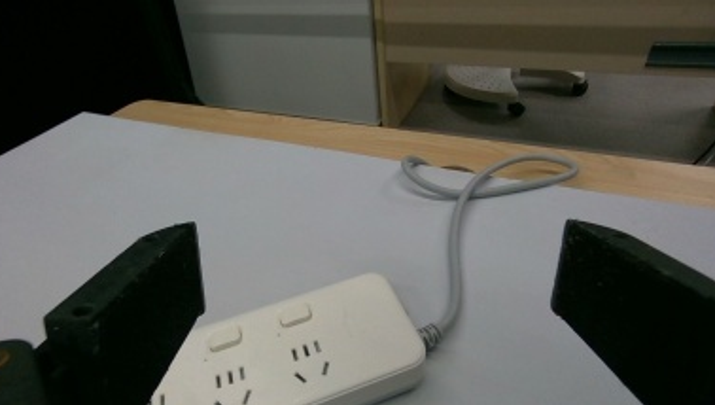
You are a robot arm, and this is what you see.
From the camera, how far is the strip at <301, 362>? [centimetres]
21.3
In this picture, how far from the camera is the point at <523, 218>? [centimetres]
32.7
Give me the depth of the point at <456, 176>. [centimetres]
37.6
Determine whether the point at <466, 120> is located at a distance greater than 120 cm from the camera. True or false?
true
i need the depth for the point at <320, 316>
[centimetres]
23.5
